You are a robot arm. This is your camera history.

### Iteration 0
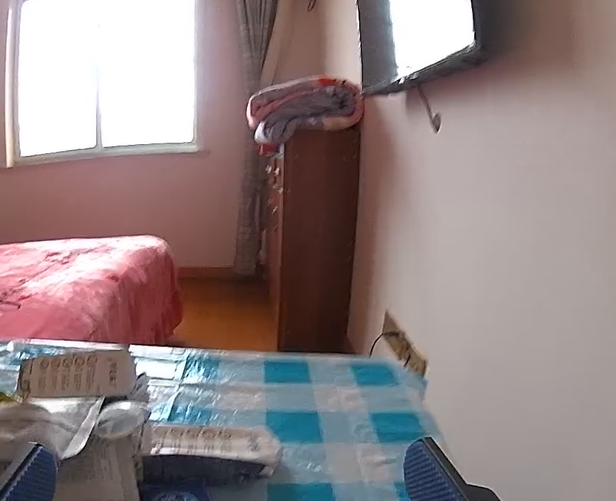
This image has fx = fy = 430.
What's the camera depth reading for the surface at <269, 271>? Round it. 2.2 meters from the camera.
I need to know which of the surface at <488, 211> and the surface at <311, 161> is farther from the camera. The surface at <311, 161> is farther.

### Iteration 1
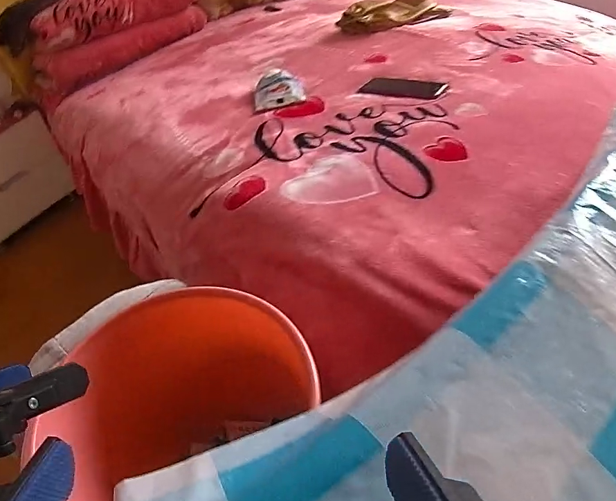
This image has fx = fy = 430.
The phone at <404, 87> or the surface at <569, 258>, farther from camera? The phone at <404, 87> is further.
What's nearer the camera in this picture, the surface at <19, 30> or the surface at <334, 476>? The surface at <334, 476>, I think.
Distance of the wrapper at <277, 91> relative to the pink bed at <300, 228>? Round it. Roughly 0.4 meters in a straight line.
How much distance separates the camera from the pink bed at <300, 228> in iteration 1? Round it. It's about 0.4 meters away.
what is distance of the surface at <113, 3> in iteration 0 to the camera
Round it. Its depth is about 2.4 meters.
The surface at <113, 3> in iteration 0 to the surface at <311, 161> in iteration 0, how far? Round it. roughly 2.1 meters
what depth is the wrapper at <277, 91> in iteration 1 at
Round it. Its depth is about 0.7 meters.
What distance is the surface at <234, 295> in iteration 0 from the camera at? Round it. The camera is 2.5 meters from the surface at <234, 295> in iteration 0.
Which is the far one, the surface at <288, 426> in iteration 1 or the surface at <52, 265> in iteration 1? It's the surface at <52, 265> in iteration 1.
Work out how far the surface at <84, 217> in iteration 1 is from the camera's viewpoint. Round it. Roughly 1.5 meters.
